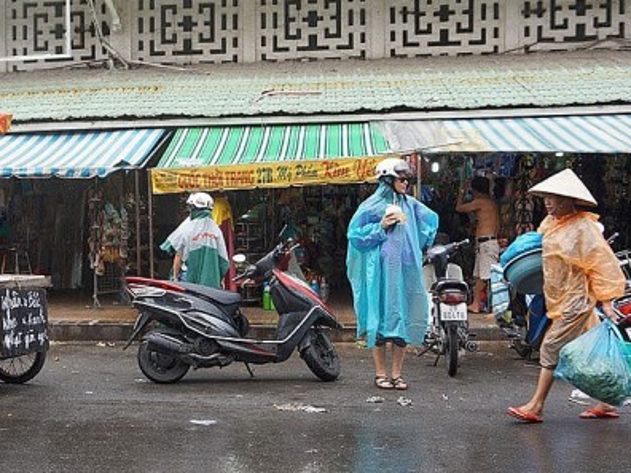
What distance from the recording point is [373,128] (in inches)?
393

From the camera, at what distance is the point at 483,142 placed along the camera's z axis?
354 inches

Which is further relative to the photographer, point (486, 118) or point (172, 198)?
point (172, 198)

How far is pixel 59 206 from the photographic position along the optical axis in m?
13.1

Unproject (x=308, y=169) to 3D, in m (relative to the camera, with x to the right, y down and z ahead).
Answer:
(-0.08, -0.74, 8.94)

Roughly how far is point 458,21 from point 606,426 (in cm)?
772

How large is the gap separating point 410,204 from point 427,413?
5.96ft

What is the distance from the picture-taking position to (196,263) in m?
8.43

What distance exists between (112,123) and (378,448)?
6788mm

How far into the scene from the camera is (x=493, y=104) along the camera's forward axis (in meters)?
9.99

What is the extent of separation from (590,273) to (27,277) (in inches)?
168

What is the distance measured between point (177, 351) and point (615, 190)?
7968 millimetres

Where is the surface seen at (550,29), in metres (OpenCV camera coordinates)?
(3.38, -2.99, 11.82)

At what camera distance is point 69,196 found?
13049 millimetres

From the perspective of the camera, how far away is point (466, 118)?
394 inches

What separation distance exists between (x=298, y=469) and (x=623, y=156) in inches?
359

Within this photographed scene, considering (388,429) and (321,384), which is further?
(321,384)

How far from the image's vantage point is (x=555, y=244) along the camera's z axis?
18.2ft

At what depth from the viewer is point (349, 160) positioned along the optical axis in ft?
28.8

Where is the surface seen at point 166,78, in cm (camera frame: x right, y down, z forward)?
(-216, -229, 1165)

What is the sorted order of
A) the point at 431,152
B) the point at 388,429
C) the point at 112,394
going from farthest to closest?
the point at 431,152 > the point at 112,394 > the point at 388,429

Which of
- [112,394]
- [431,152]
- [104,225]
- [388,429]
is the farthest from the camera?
[104,225]

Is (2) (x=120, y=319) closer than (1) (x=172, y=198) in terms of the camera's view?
Yes
